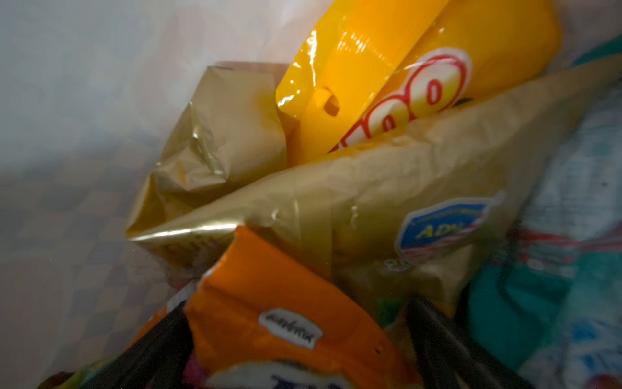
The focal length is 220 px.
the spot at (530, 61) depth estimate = 3 in
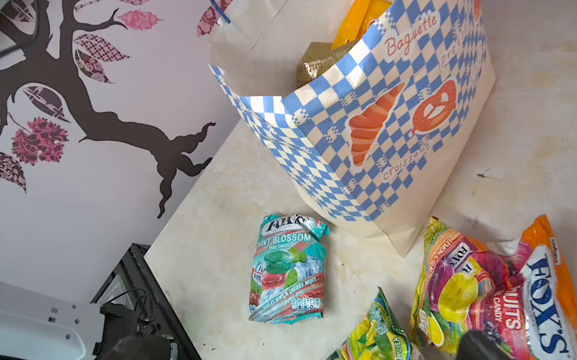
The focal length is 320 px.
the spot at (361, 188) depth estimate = 12 in
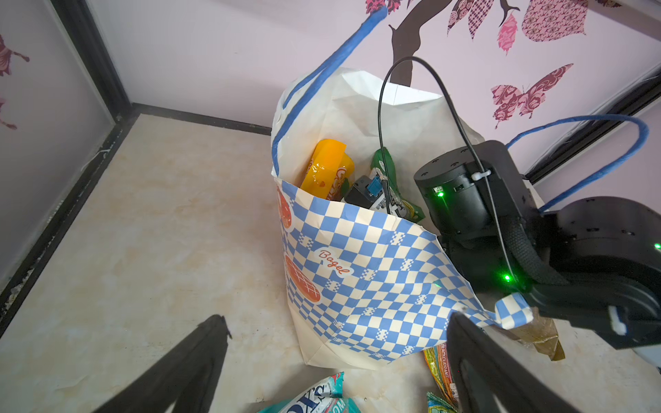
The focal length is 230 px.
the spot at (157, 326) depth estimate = 12 in
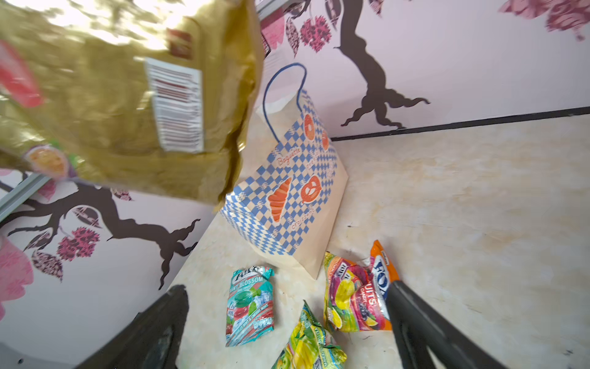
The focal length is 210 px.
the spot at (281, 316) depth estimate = 17 in
